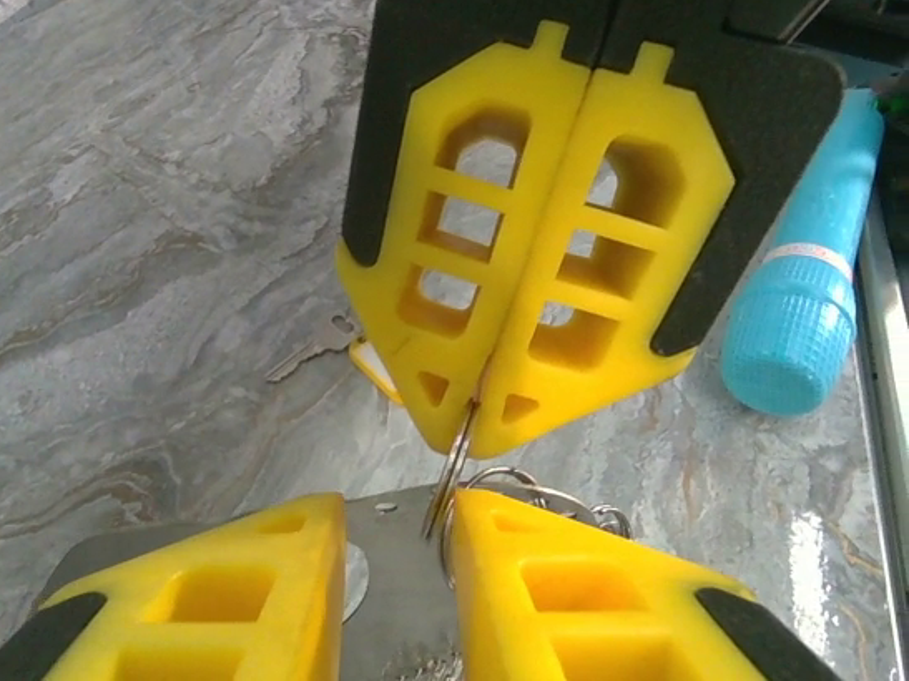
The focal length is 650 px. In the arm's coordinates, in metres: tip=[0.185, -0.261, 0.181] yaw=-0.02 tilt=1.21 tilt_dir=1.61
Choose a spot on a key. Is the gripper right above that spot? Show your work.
Key: at (338, 331)
Going straight down, the gripper lands: below the picture
Offset right in the picture ≈ -0.051 m
Offset up in the picture ≈ 0.172 m
Picture right, in the arm's axes = (cos(yaw), sin(yaw)) = (cos(-0.02), sin(-0.02)) = (1.000, -0.020)
Picture up, in the arm's axes = (-sin(yaw), cos(yaw)) = (0.020, 1.000)
Move = offset right × picture right + offset up × picture up = -0.051 × (1.000, -0.020) + 0.172 × (0.020, 1.000) = (-0.048, 0.173) m
New position = tip + move = (0.185, -0.261) + (-0.048, 0.173) = (0.137, -0.088) m
Distance to move = √((-0.048)² + 0.173²) = 0.180 m
Lined up (within 0.02 m)? 0.180 ≥ 0.02, so no
